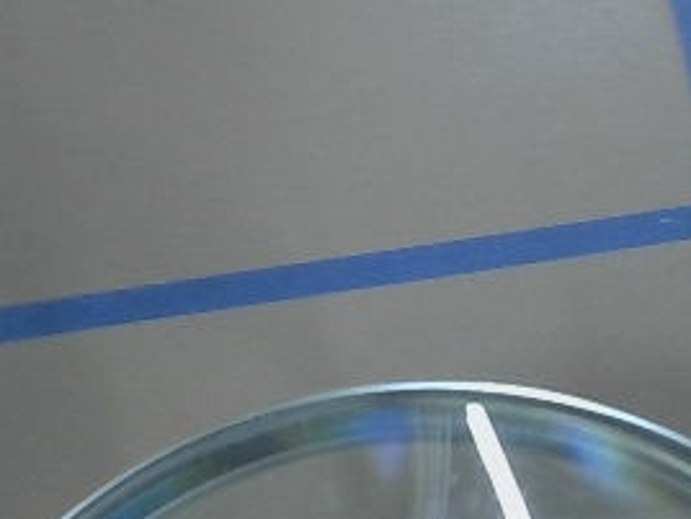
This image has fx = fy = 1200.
**Question:** Range to the spot at pixel <65, 303>? Reply in plain English.
**Answer:** I'd say 13.6 inches.

**Question:** the depth at the spot at pixel <27, 313>? Reply in plain English.
**Answer:** The spot at pixel <27, 313> sits about 13.6 inches away.

**Question:** What is the depth value of the spot at pixel <607, 484>? Reply in plain English.
**Answer:** I'd estimate 8.4 inches.

**Question:** How far does the spot at pixel <248, 114> lie from the point of view of this shot? Reply in plain English.
**Answer:** That's 14.1 inches.

